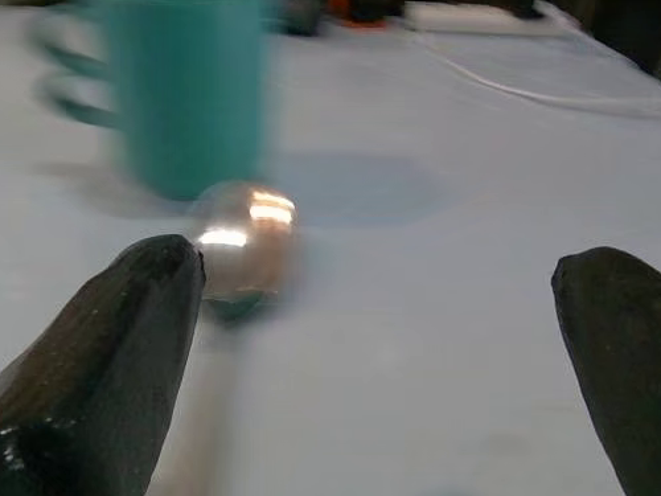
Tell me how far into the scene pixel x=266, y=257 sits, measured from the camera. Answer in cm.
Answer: 18.7 cm
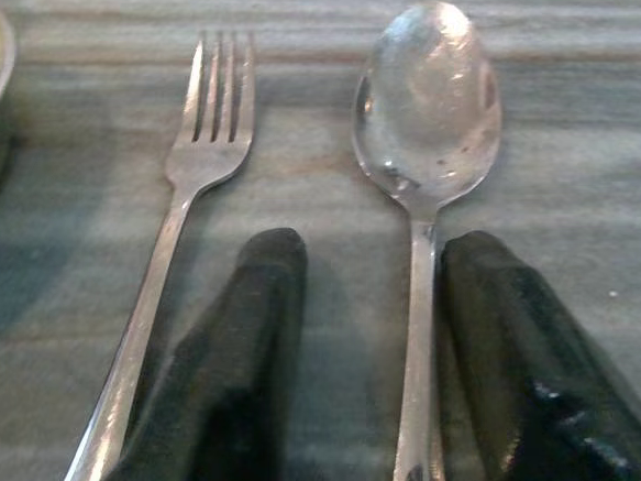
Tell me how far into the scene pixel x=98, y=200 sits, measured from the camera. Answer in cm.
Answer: 12.3 cm
